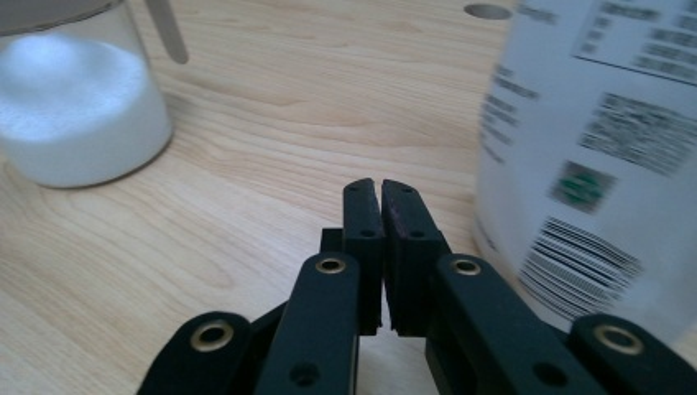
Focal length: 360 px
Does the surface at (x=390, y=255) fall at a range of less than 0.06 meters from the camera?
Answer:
No.
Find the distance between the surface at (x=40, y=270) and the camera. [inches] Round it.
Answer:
About 6 inches.
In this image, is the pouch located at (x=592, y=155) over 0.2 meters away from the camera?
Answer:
No.
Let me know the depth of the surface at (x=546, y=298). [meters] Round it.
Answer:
About 0.12 meters.
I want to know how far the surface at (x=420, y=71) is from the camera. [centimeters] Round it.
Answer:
About 27 centimeters.
